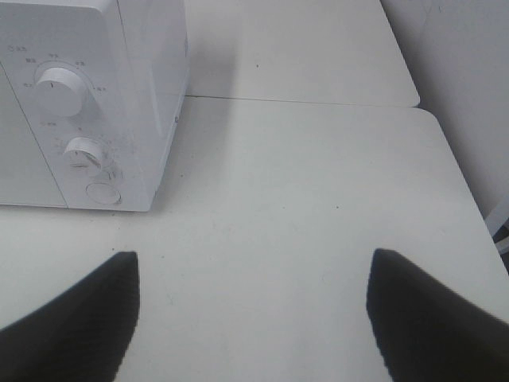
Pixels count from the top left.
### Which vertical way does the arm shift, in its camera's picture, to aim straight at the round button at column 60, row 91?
up

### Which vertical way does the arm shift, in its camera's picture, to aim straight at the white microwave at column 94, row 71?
up

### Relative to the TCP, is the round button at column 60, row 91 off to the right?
no

